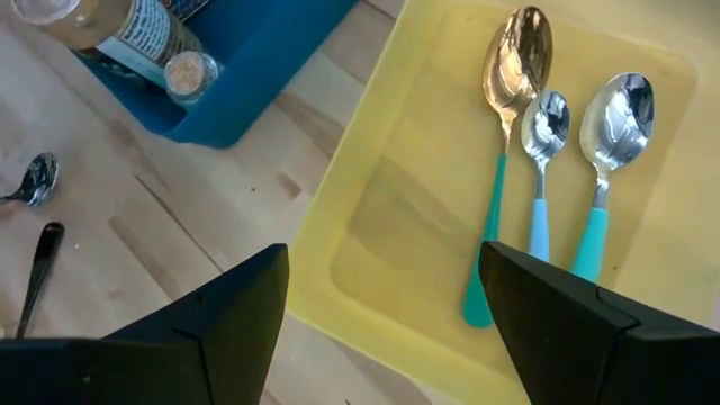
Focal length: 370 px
| viewer distance to the yellow tray at (393, 225) | 10.0 in |
| viewer distance to pixel (443, 386) | 8.9 in |
| viewer distance to pixel (506, 386) | 8.8 in |
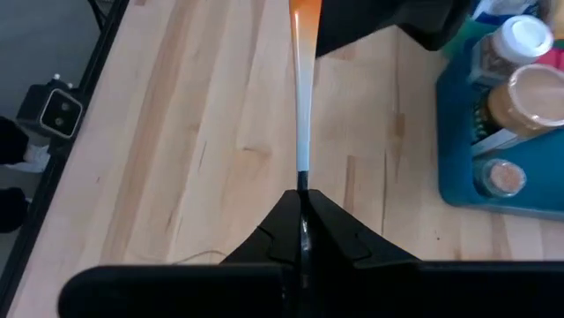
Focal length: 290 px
| viewer distance to the thin strip at (302, 115) | 4.3 in |
| viewer distance to pixel (285, 208) | 3.5 in |
| viewer distance to pixel (269, 199) | 12.5 in |
